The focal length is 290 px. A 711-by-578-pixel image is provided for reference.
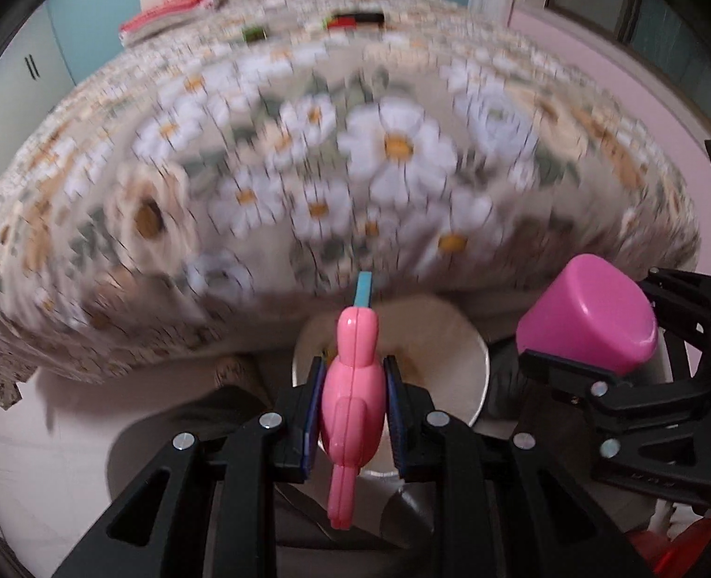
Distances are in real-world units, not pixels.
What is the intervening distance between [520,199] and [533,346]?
11.5 centimetres

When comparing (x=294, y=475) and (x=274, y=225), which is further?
(x=274, y=225)

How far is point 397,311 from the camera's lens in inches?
17.04

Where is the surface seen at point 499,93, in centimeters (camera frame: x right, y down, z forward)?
(11.8, -16.2, 17.3)

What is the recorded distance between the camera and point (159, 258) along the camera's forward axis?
17.3 centimetres

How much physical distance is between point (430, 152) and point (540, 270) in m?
0.185

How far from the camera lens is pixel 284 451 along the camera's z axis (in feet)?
0.225

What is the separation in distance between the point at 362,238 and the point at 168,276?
0.480 ft

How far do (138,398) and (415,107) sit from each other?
845 mm

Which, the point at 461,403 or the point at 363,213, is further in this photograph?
the point at 461,403

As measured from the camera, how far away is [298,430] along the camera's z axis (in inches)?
2.96

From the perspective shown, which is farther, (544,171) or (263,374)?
(263,374)

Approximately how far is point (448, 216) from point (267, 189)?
0.121 metres

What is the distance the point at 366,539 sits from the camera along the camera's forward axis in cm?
18.8

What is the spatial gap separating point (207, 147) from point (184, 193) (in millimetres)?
35

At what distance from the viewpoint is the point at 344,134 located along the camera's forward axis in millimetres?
166

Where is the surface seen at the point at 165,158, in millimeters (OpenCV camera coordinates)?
(-137, -96, 159)

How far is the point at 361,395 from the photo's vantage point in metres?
0.087

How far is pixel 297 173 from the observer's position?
0.555 ft

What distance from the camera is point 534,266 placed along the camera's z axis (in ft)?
0.787

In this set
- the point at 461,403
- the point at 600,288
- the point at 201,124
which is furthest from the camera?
the point at 461,403

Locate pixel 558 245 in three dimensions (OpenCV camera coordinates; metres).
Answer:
(0.183, -0.041, 0.211)

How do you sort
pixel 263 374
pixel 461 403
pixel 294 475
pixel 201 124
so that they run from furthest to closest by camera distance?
pixel 263 374, pixel 461 403, pixel 201 124, pixel 294 475
